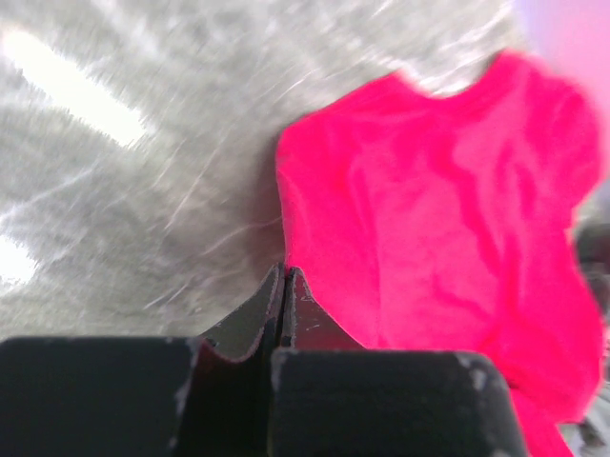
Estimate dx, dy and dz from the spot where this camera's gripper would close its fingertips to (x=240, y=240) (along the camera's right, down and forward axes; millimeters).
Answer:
(-44, -10, 147)

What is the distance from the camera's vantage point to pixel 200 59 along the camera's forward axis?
9.98 inches

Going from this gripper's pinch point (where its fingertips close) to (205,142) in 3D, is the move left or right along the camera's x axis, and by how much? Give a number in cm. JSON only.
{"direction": "left", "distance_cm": 6.4}

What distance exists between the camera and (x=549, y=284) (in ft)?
1.57

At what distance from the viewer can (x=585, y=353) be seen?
458 mm

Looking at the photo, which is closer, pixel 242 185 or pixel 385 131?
pixel 242 185

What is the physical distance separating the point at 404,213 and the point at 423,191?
0.101 feet

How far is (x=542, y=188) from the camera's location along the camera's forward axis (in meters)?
0.45

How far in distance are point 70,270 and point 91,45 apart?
0.462 ft

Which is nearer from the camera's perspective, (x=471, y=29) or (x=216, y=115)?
(x=216, y=115)

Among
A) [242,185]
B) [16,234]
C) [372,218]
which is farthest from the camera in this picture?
[372,218]

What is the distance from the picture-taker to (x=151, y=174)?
253 mm

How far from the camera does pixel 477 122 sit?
0.38 metres

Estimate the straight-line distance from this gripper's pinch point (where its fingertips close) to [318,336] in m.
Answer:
0.07

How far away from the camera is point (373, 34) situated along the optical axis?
0.32 meters

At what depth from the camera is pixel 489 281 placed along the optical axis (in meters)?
0.46

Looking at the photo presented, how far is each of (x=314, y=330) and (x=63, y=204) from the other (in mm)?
215

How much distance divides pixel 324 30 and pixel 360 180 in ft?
0.41

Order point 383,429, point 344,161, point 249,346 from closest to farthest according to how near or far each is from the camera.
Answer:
point 383,429 < point 249,346 < point 344,161

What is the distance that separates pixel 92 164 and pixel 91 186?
14 millimetres

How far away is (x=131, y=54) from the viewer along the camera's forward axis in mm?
232

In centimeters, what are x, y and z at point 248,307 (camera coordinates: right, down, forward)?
(-1.5, 2.1, 10.0)

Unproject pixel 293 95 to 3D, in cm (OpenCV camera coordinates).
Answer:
(-0.8, -10.7, 29.3)

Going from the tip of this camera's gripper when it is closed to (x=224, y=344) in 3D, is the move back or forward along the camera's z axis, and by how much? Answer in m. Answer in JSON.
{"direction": "back", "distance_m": 0.074}

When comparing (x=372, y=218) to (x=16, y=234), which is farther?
(x=372, y=218)

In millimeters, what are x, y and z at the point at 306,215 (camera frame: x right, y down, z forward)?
(2, -12, 290)

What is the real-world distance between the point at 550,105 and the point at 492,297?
238mm
